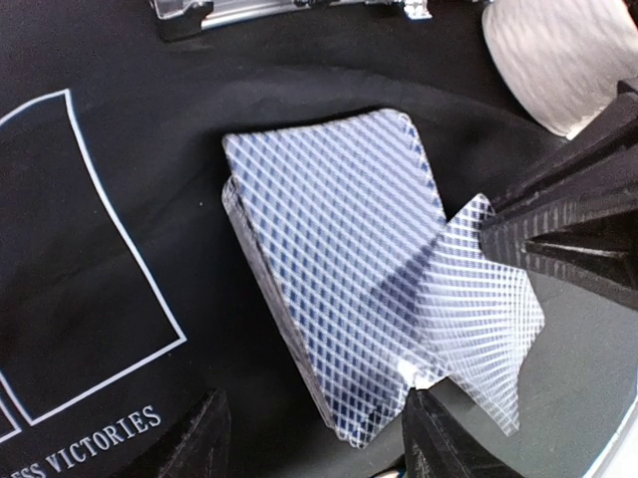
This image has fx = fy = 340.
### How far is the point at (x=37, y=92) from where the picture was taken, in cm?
9 cm

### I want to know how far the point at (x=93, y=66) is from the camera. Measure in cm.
9 cm

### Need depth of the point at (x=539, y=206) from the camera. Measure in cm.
9 cm

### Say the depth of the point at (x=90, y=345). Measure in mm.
87 mm

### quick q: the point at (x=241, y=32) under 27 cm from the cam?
yes

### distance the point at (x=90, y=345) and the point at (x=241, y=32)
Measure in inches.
5 in

